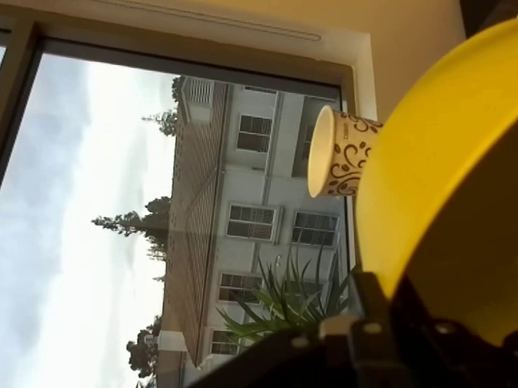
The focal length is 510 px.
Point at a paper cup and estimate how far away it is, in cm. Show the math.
Location: (345, 135)
Edges: (326, 195), (352, 115)
Apparent size = sqrt((352 - 326)^2 + (195 - 115)^2) = 84 px
True size ≈ 7.6 cm
Distance from the camera = focal length * true size / apparent size = 510 * 7.6 / 84 = 46.1 cm
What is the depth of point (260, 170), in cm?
156.3
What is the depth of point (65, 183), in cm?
138.0
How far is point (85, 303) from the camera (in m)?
1.296
